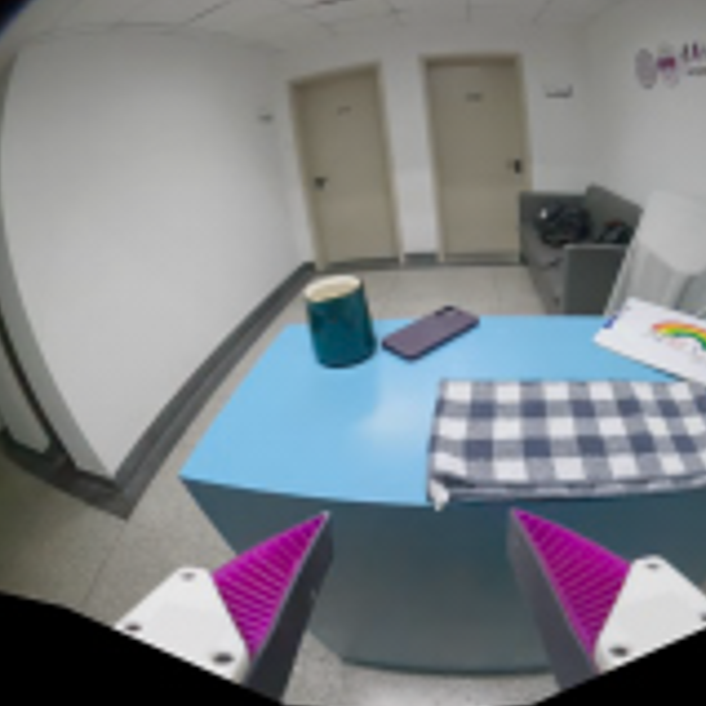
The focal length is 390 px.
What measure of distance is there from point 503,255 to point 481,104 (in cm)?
155.7

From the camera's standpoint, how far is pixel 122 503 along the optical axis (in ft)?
5.438

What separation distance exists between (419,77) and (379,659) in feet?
13.325

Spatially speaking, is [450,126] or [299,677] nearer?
[299,677]

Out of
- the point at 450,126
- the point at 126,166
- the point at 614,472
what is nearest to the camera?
the point at 614,472

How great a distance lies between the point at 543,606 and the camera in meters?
0.087

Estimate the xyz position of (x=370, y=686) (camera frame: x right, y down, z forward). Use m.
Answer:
(0.006, 0.973, 0.819)

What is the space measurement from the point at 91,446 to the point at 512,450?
2026 millimetres

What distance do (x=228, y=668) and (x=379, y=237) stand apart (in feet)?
13.512

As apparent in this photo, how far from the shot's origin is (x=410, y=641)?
653 mm

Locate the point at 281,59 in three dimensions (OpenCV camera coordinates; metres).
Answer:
(-0.874, -3.035, 3.116)

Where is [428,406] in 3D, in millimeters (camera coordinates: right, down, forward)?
(96, 68, 490)

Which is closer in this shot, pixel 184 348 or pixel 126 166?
pixel 126 166

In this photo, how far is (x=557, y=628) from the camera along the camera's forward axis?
7.3 cm

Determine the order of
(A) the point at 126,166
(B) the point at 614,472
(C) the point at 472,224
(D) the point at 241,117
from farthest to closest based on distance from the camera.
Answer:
(C) the point at 472,224 → (D) the point at 241,117 → (A) the point at 126,166 → (B) the point at 614,472

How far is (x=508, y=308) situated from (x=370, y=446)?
8.224 feet

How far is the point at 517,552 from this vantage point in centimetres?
12.2

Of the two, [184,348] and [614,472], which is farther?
[184,348]

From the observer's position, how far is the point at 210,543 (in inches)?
56.06

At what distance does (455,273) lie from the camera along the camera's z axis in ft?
11.340

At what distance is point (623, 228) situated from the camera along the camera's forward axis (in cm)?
187.0

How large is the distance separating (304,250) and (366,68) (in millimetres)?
2060

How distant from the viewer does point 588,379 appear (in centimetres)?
46.6
